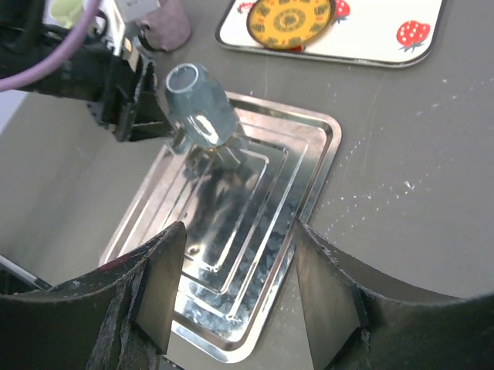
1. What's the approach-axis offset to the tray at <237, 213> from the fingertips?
~16.5 centimetres
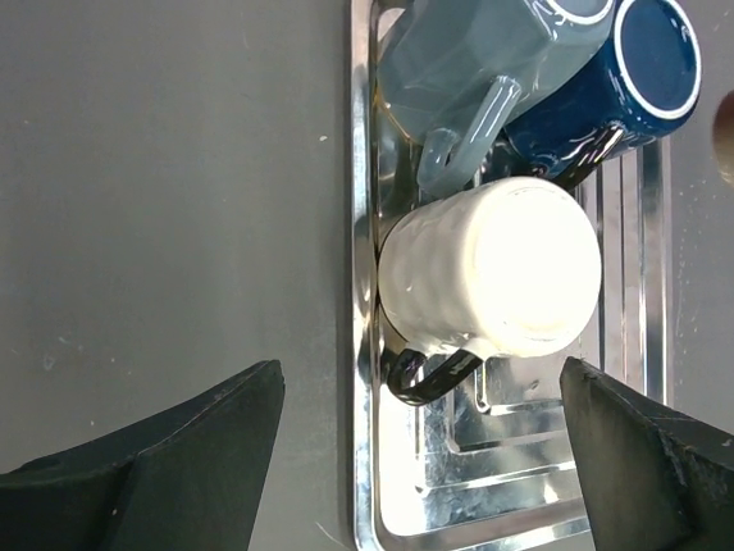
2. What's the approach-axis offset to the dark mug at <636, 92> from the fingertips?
~17.0 centimetres
